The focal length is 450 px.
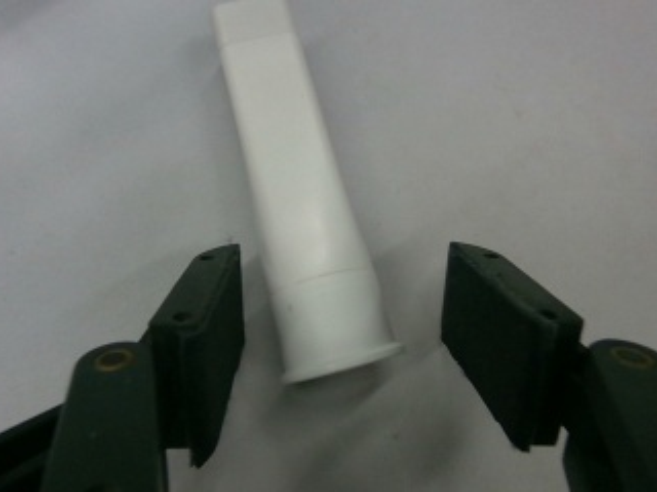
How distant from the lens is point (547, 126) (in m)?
0.127

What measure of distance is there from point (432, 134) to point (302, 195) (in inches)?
1.95

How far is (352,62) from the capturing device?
0.127 metres

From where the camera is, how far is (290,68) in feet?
0.334

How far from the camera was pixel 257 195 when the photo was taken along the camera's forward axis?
0.313 ft

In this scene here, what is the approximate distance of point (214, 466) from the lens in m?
0.101

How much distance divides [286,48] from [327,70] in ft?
0.080

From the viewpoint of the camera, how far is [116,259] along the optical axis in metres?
0.109

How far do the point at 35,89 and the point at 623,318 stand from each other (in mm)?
167

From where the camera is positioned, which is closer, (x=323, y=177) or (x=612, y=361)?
(x=612, y=361)

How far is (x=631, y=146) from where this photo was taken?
0.418 ft

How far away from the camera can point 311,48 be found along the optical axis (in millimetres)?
127

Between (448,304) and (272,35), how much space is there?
0.073m

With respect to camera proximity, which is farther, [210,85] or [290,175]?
[210,85]

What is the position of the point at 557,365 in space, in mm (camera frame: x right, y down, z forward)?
(33, 18, 66)

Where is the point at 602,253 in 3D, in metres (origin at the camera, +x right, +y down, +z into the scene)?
(0.072, 0.002, 0.120)

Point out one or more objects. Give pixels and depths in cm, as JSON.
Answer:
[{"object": "white tube", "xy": [306, 224], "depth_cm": 9.2}]

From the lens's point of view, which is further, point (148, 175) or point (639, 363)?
point (148, 175)
